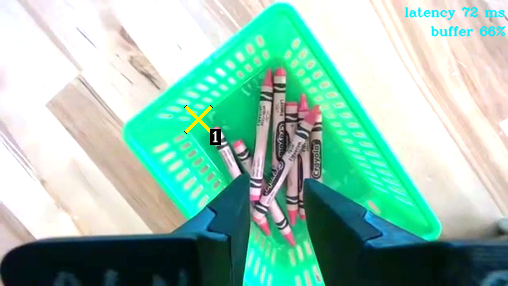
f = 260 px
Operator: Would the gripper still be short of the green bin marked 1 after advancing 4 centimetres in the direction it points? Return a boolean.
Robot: true
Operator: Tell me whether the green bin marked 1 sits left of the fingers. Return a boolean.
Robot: true
